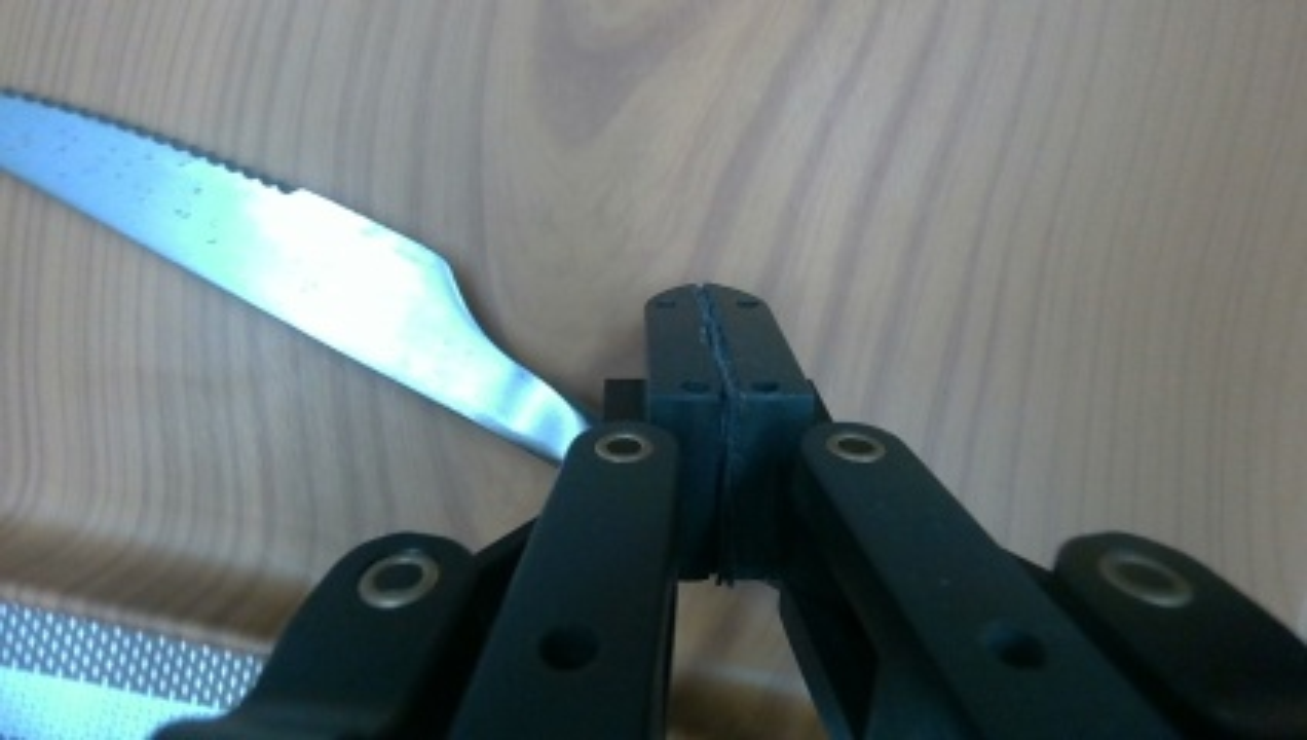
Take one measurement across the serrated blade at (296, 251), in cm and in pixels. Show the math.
True span ≈ 2.1 cm
Edge pixels: (266, 311), (324, 199)
Apparent span = √((324 − 266)² + (311 − 199)²) = 126 px
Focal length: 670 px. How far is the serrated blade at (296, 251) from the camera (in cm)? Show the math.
Distance = focal length × true span / apparent span = 670 × 2.1 / 126 = 11.2 cm
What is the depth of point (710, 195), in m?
0.112
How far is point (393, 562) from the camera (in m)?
0.062
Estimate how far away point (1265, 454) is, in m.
0.114
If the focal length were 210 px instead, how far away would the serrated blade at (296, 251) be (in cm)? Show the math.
Distance = focal length × true span / apparent span = 210 × 2.1 / 126 = 3.5 cm
